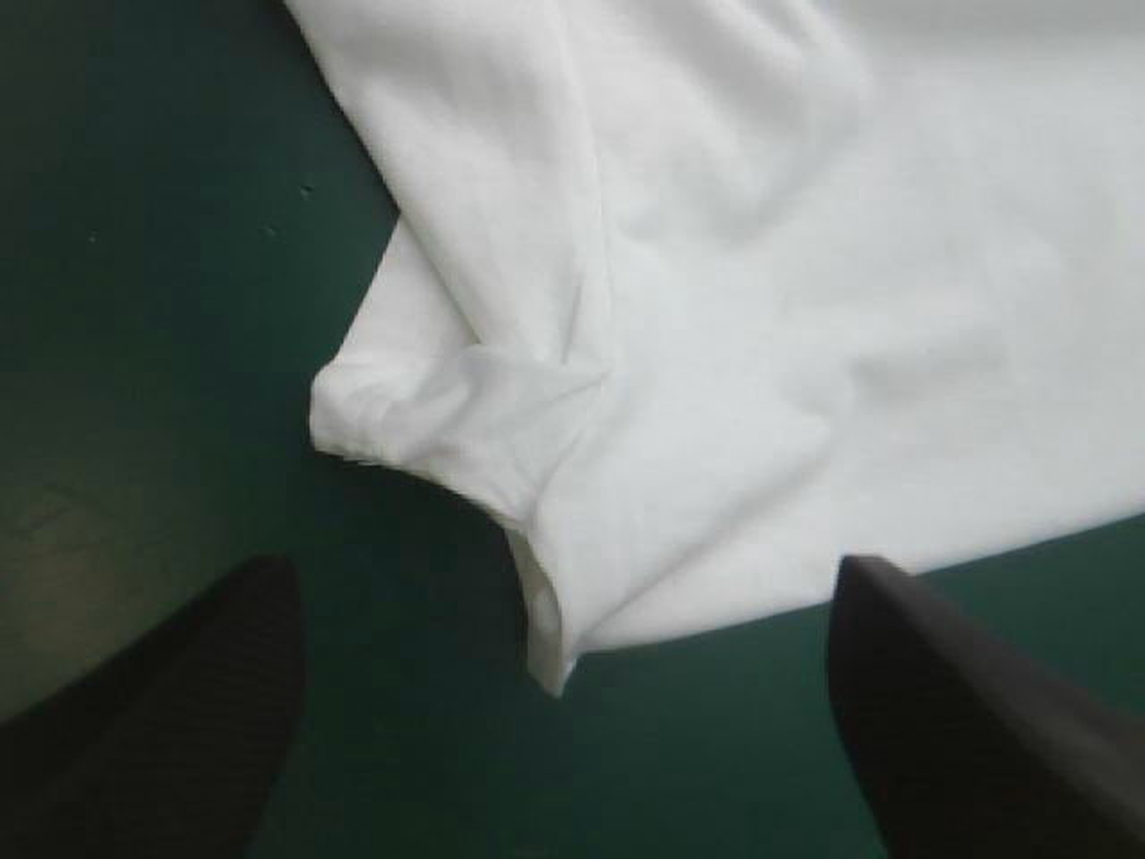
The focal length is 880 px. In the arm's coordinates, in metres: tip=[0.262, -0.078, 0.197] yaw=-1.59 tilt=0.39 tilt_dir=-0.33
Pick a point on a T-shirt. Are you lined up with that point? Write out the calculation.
T-shirt: pixel (757, 290)
Where the gripper would land: (528, 530)
Offset right in the image: about 0.069 m
Offset up in the image: about 0.058 m
Image right, in the arm's axes = (cos(yaw), sin(yaw)) = (cos(-1.59), sin(-1.59)) = (-0.019, -1.000)
Image up, in the arm's axes = (-sin(yaw), cos(yaw)) = (1.000, -0.019)
Move = offset right * image right + offset up * image up = 0.069 * (-0.019, -1.000) + 0.058 * (1.000, -0.019) = (0.057, -0.070) m
Target = tip + move = (0.262, -0.078) + (0.057, -0.070) = (0.319, -0.148) m
Distance to move = sqrt(0.057^2 + (-0.070)^2) = 0.090 m
Lined up (within 0.02 m)? 0.090 >= 0.02, so no
